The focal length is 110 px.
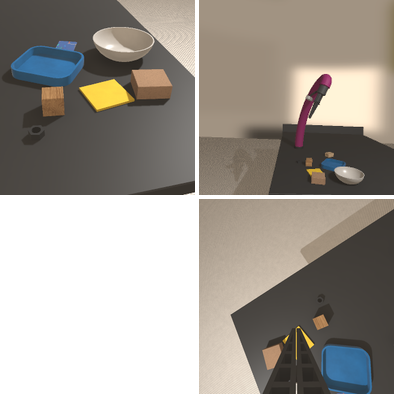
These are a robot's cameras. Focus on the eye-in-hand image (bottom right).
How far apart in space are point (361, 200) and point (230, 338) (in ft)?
8.059

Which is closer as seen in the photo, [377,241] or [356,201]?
[377,241]

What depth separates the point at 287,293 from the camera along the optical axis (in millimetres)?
484

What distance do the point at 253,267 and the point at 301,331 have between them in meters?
1.663

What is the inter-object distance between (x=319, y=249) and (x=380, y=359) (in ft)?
4.311

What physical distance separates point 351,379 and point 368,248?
48.7 cm

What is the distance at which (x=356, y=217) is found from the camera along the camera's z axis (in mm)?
1360

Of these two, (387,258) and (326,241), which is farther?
(326,241)

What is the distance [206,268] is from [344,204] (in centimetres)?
223.0

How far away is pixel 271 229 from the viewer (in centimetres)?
162.5

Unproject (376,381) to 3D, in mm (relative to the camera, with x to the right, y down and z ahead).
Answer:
(262, 278, 364)

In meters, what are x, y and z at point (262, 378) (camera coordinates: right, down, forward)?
(-0.139, 0.332, 0.450)

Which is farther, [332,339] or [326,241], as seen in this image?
[326,241]

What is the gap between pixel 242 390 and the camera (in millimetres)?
1346

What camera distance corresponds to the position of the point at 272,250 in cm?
156.2

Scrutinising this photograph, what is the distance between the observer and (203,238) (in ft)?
6.322

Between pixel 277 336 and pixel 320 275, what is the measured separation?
315 mm

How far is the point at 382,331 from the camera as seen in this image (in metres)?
0.383

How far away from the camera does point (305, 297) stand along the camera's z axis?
1.519 feet

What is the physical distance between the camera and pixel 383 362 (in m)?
0.368

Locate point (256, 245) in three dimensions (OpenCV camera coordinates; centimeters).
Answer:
(-58.8, -75.0, 163.9)
